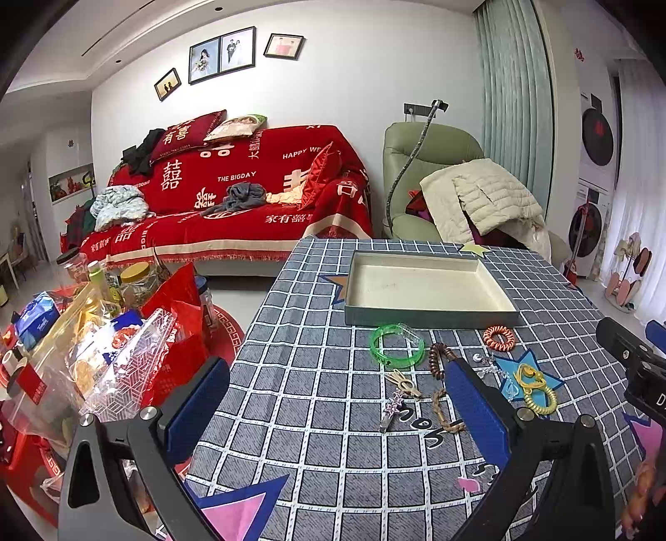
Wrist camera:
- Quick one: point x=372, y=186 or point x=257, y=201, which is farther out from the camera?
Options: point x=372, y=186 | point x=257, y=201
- point x=372, y=186
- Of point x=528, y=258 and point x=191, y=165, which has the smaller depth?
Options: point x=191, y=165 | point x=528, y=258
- point x=528, y=258
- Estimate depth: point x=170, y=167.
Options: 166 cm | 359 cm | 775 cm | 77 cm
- 166 cm
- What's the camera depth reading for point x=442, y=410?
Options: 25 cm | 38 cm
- 25 cm
